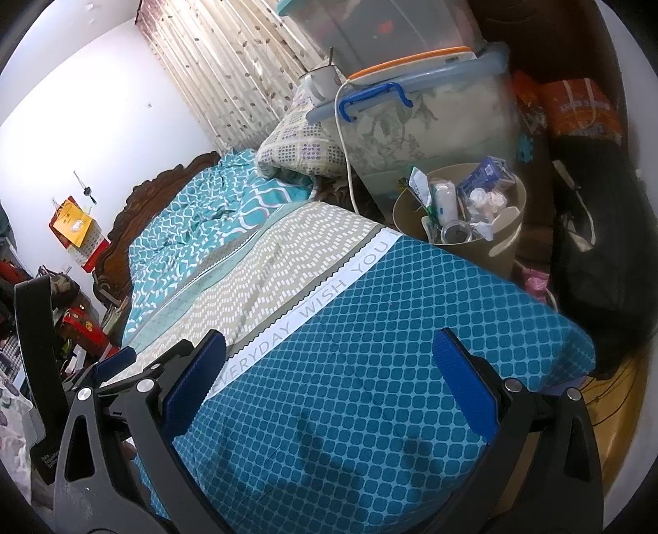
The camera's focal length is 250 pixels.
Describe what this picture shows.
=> A gripper's dark jaws are in front of a bed with patterned blue and grey covers in a cluttered bedroom, with clear plastic storage boxes, a bin of items and a black bag beside it.
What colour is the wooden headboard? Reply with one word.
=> Brown
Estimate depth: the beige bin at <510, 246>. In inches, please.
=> 11.3 in
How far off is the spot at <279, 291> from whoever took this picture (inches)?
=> 15.2 in
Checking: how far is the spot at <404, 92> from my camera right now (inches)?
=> 13.5 in
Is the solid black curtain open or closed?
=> The curtain isn't black; it's cream with a pattern.
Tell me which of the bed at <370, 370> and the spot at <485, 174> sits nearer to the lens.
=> the bed
